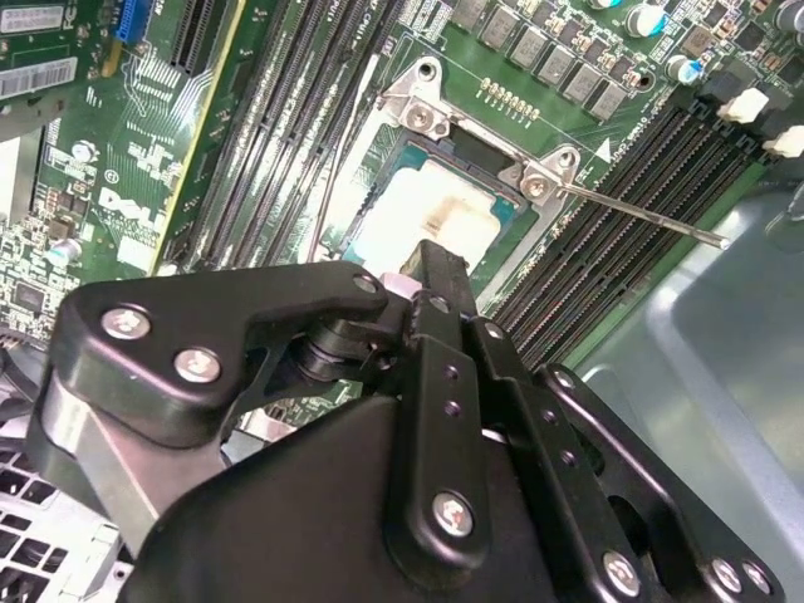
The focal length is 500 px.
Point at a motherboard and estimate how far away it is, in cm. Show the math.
Position in the image: (228, 135)
Endpoints: (33, 184), (754, 184)
Span in pixels = 754 - 33 = 721 px
True span ≈ 26.6 cm
Depth = focal length × true span / span in pixels = 500 × 26.6 / 721 = 18.4 cm
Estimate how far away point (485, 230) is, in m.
0.180
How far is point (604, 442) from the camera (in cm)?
10.5
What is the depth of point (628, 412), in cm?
18.6
